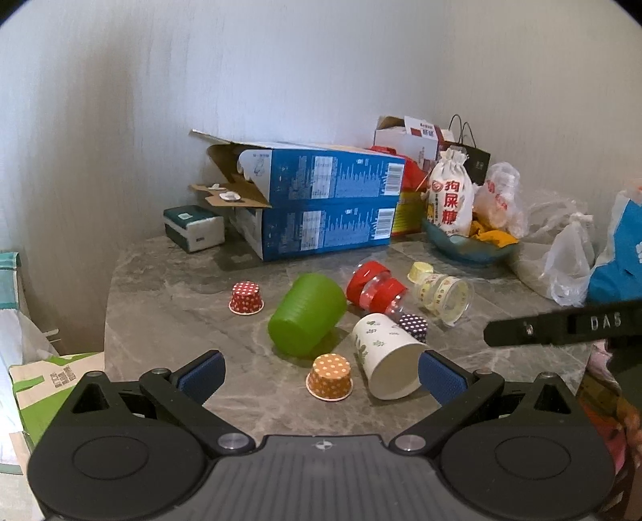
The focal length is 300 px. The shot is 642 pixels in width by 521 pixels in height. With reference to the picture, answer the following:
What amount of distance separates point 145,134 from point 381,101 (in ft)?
2.198

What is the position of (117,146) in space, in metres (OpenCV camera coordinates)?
(-0.433, -0.296, 0.477)

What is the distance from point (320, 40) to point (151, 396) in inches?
33.39

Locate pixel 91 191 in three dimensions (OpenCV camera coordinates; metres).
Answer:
(-0.499, -0.205, 0.484)

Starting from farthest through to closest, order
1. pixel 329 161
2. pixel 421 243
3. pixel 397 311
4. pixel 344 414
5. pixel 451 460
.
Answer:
pixel 421 243
pixel 329 161
pixel 397 311
pixel 344 414
pixel 451 460

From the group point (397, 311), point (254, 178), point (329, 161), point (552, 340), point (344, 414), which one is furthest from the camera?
point (329, 161)

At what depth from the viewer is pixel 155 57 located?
1.376ft

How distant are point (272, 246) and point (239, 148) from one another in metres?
0.221

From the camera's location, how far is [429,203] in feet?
2.016

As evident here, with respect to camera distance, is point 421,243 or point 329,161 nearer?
point 329,161

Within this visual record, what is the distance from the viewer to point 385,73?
73.3 centimetres

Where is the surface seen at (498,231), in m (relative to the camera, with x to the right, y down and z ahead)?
(0.382, -0.117, 0.560)

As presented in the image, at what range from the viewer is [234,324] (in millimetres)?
373

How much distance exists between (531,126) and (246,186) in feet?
3.003

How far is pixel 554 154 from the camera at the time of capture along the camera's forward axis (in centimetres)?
66.9

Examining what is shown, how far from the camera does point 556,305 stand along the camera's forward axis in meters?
0.482

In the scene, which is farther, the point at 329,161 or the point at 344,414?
the point at 329,161

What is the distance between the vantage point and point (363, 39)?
0.638 meters

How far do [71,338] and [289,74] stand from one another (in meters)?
0.879

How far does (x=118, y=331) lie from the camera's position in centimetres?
32.6

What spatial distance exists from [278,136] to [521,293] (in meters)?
0.664

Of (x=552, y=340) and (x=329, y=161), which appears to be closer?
(x=552, y=340)

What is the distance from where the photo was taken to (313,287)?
339 mm
